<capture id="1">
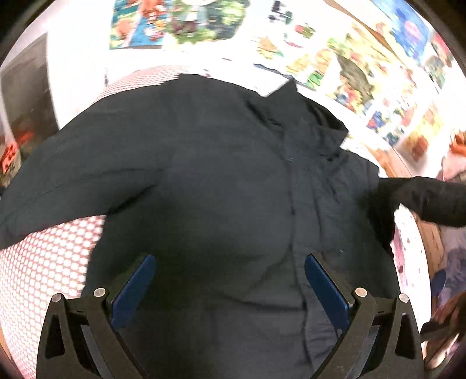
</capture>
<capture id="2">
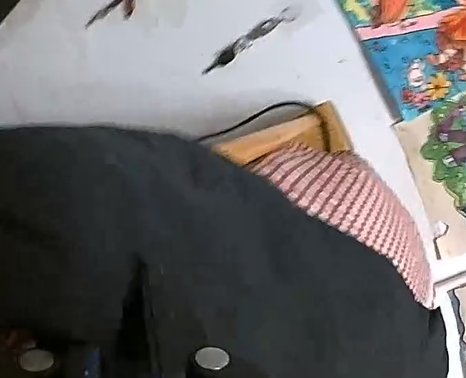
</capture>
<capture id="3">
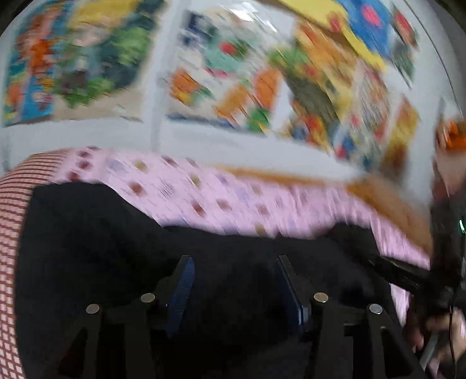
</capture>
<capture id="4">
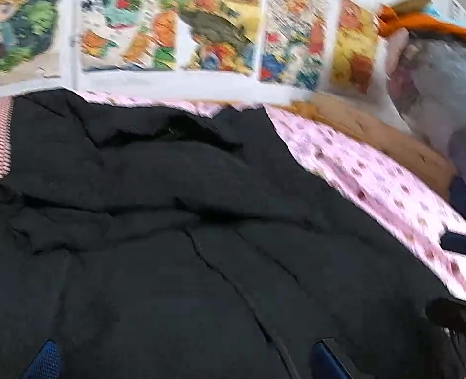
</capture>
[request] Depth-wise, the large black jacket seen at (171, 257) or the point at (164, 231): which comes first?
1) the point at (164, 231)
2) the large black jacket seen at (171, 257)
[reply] 2
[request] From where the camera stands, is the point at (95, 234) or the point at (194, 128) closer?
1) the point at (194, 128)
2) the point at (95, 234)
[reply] 2
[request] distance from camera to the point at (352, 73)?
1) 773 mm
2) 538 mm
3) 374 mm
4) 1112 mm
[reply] 4
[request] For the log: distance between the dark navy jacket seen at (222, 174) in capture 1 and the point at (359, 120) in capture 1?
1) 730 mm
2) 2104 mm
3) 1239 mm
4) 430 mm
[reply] 1
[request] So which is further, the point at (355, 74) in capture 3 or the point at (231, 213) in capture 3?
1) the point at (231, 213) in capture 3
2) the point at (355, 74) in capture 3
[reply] 2
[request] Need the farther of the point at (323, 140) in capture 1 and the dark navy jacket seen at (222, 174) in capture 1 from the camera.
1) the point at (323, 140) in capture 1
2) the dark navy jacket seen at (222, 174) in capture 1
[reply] 1
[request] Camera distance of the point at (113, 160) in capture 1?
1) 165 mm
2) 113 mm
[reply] 1
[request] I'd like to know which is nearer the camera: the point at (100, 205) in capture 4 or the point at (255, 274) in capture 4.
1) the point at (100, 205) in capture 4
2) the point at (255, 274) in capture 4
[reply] 2
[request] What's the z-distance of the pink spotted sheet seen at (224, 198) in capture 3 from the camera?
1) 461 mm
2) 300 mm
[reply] 2
